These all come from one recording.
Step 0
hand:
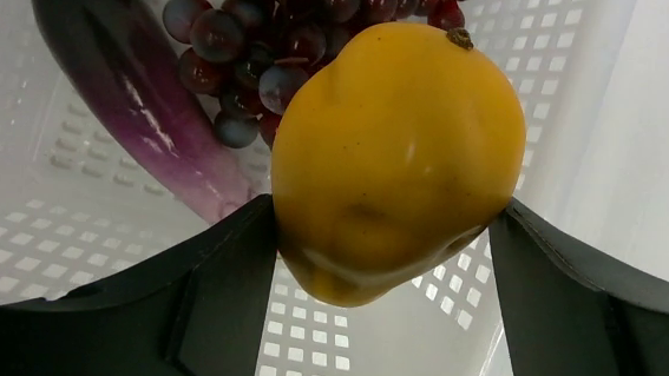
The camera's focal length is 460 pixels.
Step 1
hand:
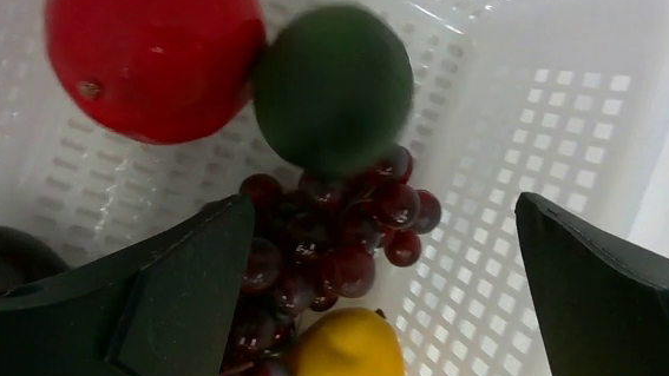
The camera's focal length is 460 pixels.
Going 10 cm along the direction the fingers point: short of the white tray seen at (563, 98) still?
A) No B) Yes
A
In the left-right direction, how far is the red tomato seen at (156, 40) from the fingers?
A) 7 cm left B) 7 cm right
A
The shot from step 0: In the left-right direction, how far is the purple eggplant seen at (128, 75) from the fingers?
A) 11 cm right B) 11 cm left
B
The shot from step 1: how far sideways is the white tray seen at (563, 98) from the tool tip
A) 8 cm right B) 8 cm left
A
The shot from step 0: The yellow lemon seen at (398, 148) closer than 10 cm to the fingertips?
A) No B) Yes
B
